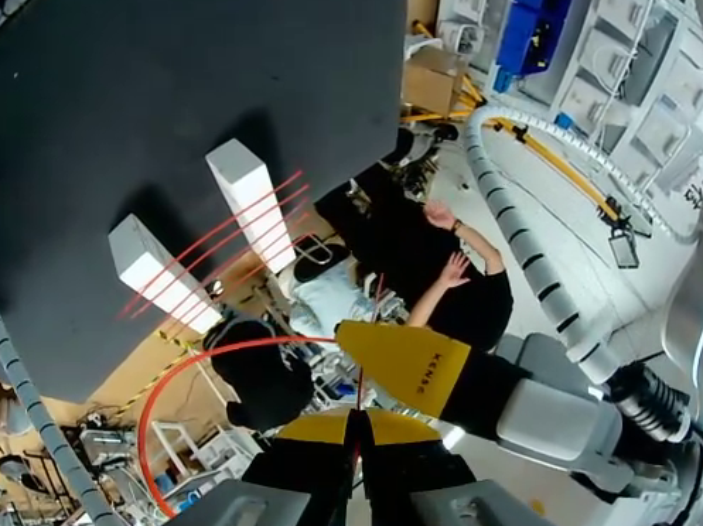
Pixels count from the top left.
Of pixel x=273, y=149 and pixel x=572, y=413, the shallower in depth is pixel x=572, y=413.
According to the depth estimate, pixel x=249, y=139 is 0.486 m from the camera.
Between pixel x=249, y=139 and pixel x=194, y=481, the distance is 3.174 m.
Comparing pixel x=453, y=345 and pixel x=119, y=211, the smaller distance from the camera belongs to pixel x=453, y=345.
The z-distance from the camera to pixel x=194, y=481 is 2.064 m.
